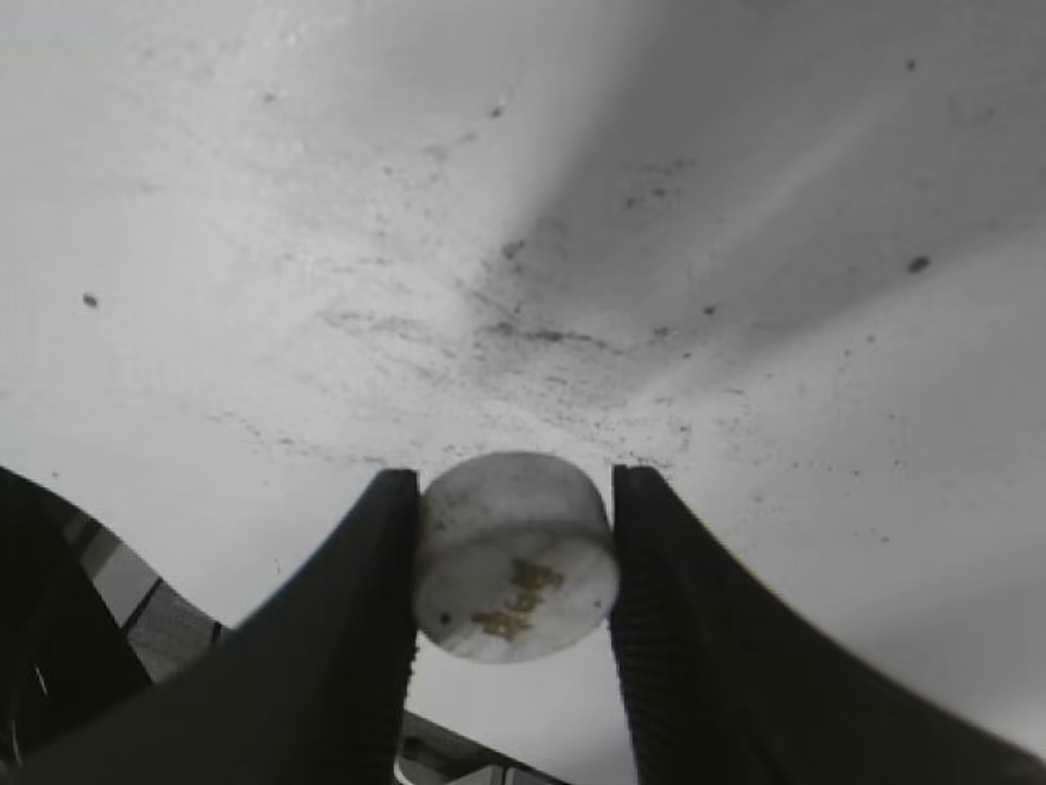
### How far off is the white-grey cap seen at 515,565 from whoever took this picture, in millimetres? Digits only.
103

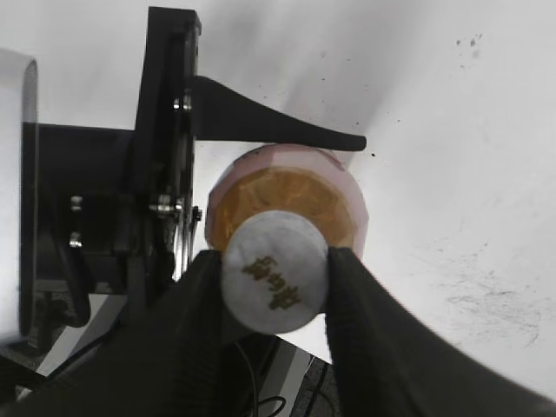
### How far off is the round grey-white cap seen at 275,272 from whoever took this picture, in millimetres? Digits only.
106

